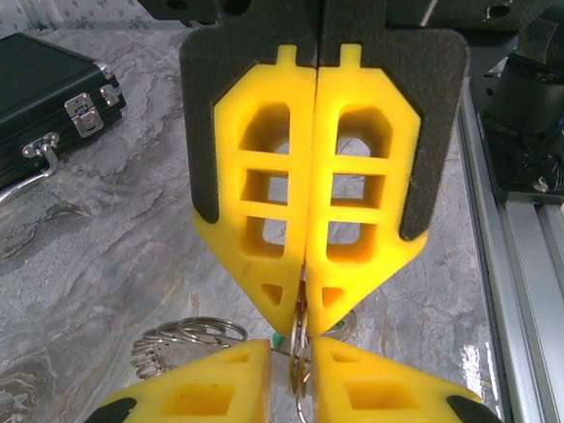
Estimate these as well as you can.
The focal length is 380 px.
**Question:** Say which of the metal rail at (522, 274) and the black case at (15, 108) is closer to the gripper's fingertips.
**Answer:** metal rail

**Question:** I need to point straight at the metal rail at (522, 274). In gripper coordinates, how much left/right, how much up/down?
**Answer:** right: 16.8 cm and down: 8.3 cm

